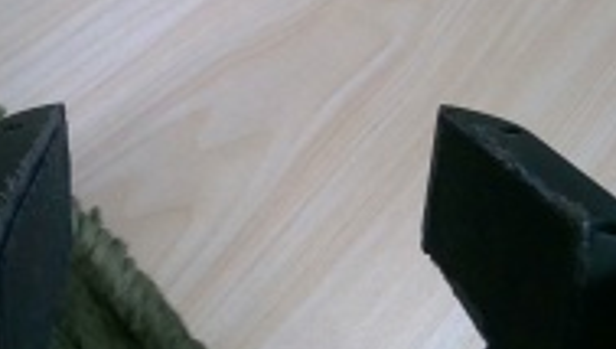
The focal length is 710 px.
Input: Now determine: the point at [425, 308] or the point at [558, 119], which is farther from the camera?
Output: point at [558, 119]
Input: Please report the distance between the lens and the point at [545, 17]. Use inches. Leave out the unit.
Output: 12.9
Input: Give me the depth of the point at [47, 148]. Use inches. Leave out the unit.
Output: 3.4
